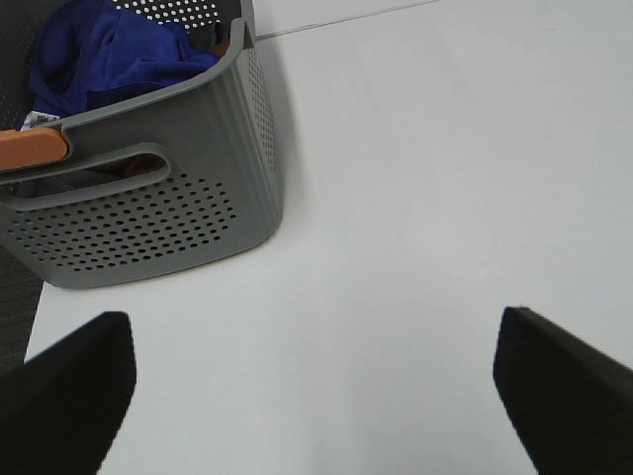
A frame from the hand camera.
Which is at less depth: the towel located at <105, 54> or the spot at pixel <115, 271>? The spot at pixel <115, 271>.
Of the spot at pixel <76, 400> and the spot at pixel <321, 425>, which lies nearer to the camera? The spot at pixel <76, 400>.
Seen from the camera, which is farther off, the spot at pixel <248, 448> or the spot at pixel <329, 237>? The spot at pixel <329, 237>.
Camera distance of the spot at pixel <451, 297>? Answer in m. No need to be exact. 0.40 metres.
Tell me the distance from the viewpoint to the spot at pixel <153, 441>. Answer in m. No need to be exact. 0.36 metres.
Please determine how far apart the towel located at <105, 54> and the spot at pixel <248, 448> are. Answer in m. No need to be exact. 0.43 metres.
